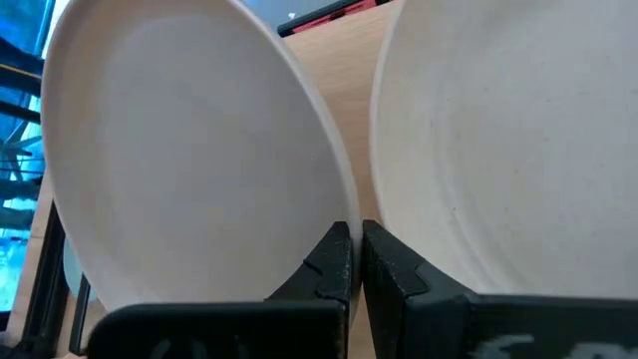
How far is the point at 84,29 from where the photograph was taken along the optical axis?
0.133m

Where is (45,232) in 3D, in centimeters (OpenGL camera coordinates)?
(-50.5, -9.4, -57.5)

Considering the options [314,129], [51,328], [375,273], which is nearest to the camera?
[375,273]

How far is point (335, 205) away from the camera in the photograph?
4.48 inches

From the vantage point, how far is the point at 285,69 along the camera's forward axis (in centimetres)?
10.4

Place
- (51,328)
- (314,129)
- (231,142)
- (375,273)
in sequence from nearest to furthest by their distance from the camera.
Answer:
1. (375,273)
2. (314,129)
3. (231,142)
4. (51,328)

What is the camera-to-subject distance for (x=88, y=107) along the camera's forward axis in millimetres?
153

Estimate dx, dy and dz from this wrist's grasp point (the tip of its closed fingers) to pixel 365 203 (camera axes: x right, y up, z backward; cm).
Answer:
(0.9, 0.7, -5.0)

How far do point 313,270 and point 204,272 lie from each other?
0.345ft

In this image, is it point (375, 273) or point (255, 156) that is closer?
point (375, 273)

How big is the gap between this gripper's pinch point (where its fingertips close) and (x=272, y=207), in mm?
37

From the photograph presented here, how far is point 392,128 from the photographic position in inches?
6.37

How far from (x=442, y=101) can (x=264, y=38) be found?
0.304ft

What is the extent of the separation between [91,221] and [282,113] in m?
0.138

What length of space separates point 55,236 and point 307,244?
0.644 m

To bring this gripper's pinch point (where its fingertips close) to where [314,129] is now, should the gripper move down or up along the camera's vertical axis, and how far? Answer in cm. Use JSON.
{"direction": "up", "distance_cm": 3.5}

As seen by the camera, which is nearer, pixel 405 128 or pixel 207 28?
pixel 207 28

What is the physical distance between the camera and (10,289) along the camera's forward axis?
224.6 centimetres

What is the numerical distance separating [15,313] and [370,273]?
788 mm

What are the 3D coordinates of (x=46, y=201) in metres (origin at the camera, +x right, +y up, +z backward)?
(-0.539, -0.041, -0.617)

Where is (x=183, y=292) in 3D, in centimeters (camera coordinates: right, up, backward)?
(-7.2, -5.7, -16.4)

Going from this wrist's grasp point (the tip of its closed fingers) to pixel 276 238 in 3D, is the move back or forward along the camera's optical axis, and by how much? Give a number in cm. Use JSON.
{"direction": "forward", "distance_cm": 2.2}

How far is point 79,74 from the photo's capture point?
0.145 metres

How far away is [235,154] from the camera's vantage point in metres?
0.129

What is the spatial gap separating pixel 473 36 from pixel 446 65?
0.017 meters

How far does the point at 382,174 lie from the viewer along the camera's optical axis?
15.7 centimetres

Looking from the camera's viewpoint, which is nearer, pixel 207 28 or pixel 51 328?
pixel 207 28
